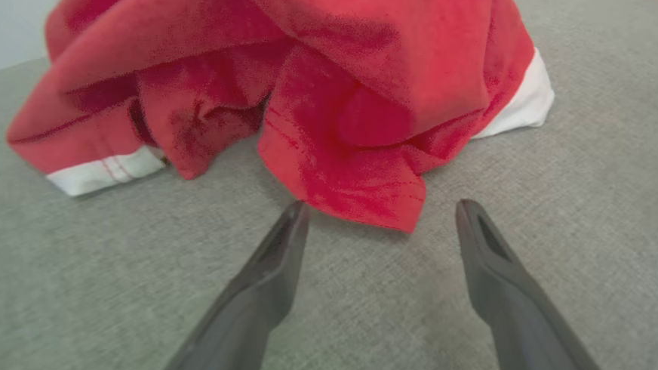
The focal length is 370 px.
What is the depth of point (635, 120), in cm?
20.1
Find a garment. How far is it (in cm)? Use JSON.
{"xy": [315, 32], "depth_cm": 9.7}
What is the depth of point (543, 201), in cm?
15.4
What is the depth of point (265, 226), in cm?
13.5
